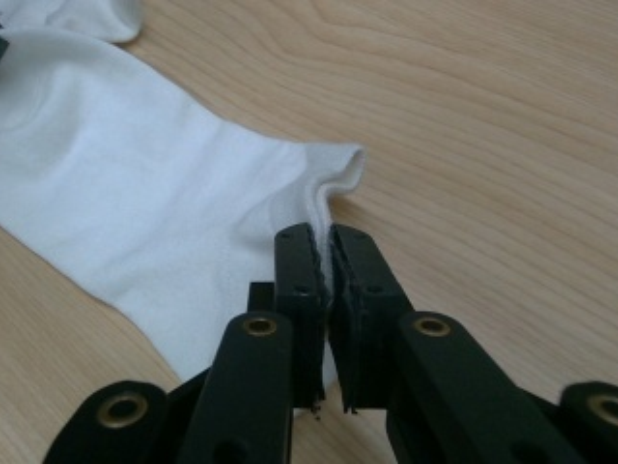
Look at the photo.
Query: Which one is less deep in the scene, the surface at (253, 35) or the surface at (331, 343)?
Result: surface at (331, 343)
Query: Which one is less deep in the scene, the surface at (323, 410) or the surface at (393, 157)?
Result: surface at (323, 410)
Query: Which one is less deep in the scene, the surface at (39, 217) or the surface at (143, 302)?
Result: surface at (143, 302)
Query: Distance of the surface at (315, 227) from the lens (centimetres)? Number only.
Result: 10.6
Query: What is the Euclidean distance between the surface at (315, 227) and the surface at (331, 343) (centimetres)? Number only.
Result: 2.9
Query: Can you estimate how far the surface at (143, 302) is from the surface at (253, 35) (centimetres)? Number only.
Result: 12.9
